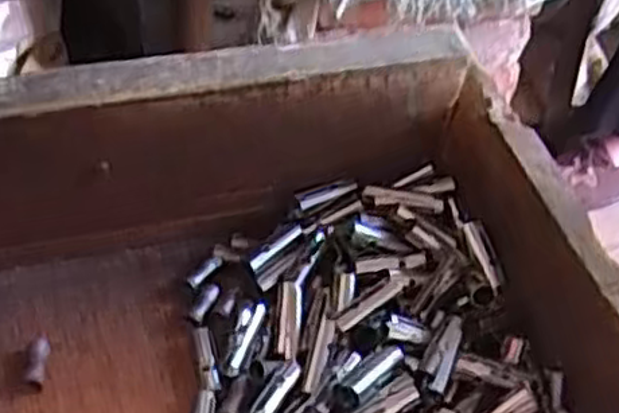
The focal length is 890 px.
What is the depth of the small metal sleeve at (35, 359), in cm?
42.3
